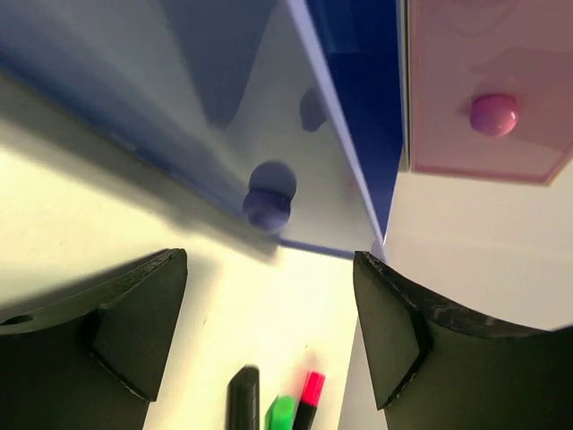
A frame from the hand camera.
find the forward offset of the pink drawer at (476, 49) from the fingertips along the tool axis
A. 50 millimetres B. 423 millimetres C. 102 millimetres D. 207 millimetres
A. 50 millimetres
Work out how far left or right the pink drawer at (476, 49) is from the claw.
A. right by 79 millimetres B. left by 79 millimetres
A. right by 79 millimetres
Measure the gap from the fingertips to the black marker at (243, 385).
A. 55 millimetres B. 109 millimetres C. 218 millimetres
B. 109 millimetres
Estimate the left/right move needed to align the gripper with the blue drawer at (227, 93). No need to be exact.
Left by 5 millimetres
How long is a straight line from the fingertips to the green marker at (283, 407)?
A. 417 millimetres B. 198 millimetres
B. 198 millimetres
Depth reading at the blue drawer at (227, 93)?
A. 38 millimetres B. 72 millimetres
B. 72 millimetres
